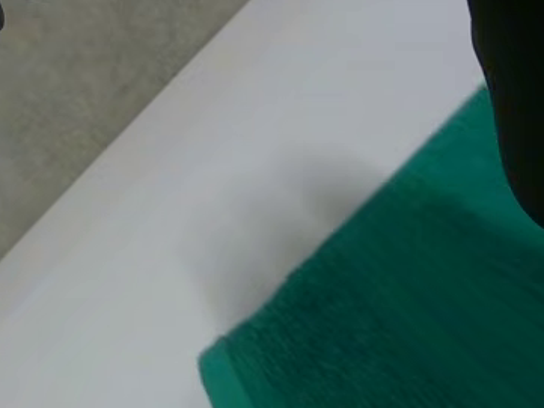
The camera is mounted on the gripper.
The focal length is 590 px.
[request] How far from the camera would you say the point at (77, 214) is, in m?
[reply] roughly 0.552 m
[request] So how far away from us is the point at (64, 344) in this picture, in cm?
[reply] roughly 39.6 cm
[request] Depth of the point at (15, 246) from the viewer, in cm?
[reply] roughly 62.3 cm
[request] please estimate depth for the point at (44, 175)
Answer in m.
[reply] roughly 0.612 m
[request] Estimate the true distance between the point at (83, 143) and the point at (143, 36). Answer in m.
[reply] roughly 0.131 m
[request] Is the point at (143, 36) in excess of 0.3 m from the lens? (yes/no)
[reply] yes
